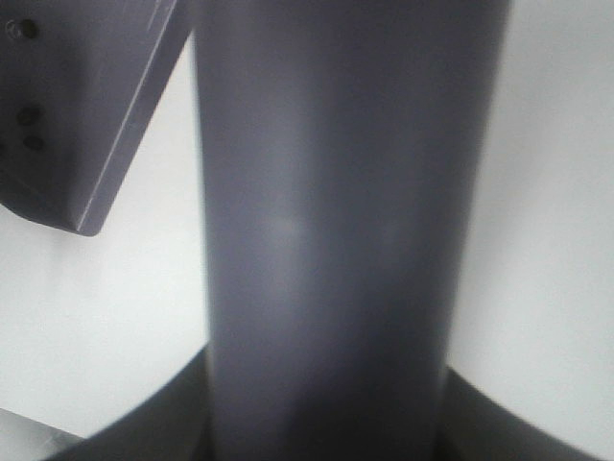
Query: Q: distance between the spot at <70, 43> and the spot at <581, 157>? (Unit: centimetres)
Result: 24.5
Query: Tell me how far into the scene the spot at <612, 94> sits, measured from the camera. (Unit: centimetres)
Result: 20.9
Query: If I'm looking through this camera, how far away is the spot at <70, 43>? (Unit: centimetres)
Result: 23.4
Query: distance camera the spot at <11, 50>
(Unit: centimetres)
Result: 23.9
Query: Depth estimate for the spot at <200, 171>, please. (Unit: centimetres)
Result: 24.5
